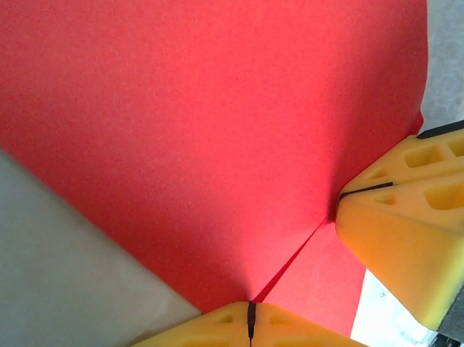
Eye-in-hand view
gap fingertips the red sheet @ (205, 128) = 5.8 centimetres.
